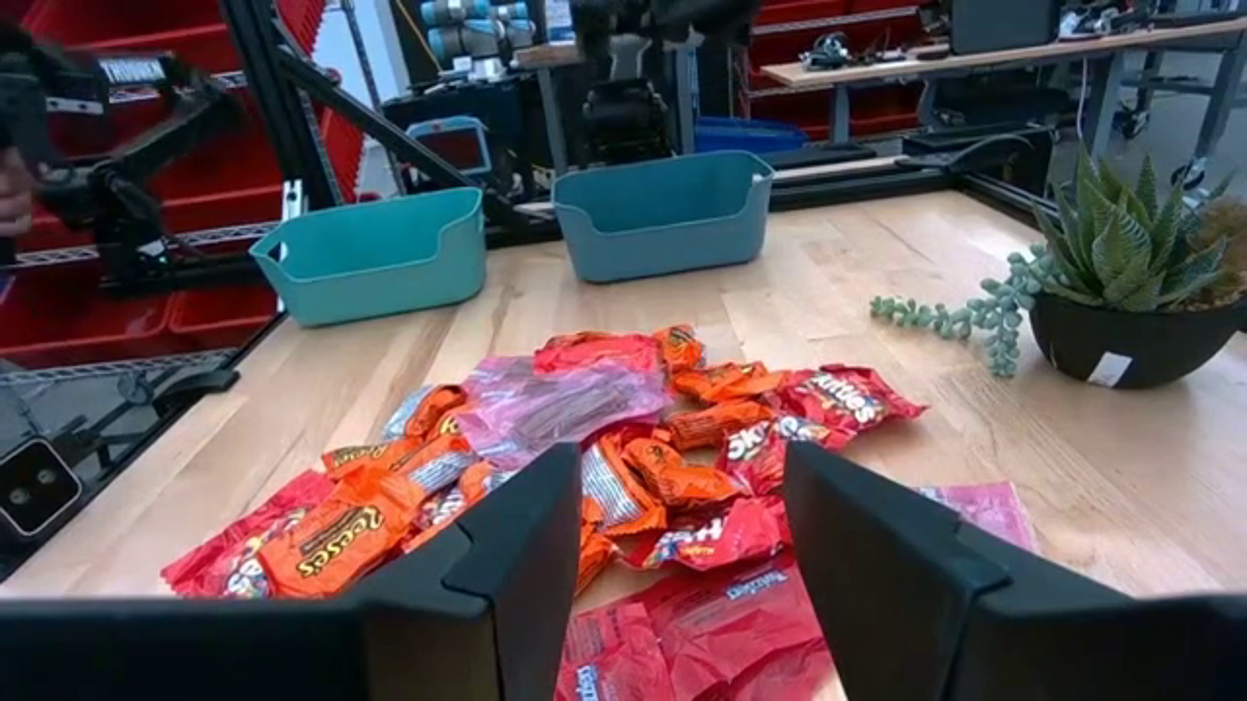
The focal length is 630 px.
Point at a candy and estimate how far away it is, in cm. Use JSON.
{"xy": [698, 429], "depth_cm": 33.9}
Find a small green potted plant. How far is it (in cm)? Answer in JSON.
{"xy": [1127, 289], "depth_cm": 31.3}
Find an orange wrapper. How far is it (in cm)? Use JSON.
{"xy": [690, 485], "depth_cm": 29.1}
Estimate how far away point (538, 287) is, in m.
0.61
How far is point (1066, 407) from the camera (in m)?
0.35
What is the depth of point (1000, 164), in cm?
70.9
